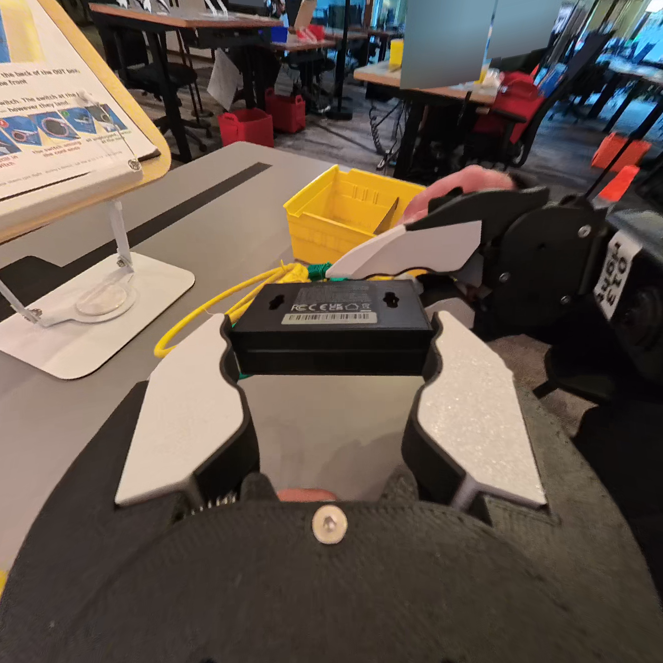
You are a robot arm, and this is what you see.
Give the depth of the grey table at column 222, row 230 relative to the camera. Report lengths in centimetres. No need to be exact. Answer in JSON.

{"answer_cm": 57}

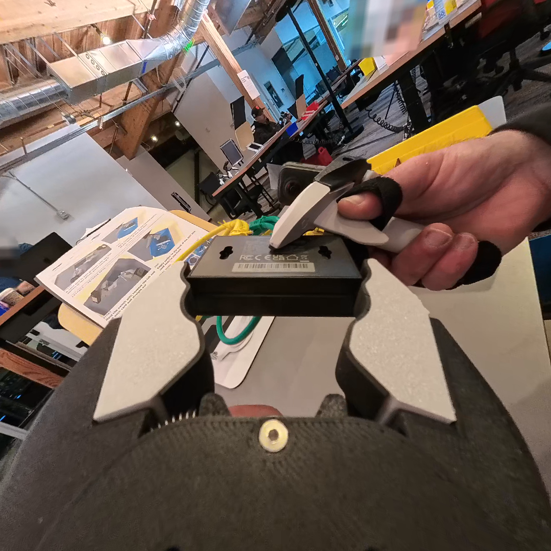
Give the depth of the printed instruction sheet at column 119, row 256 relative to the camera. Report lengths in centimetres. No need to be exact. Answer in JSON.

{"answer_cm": 51}

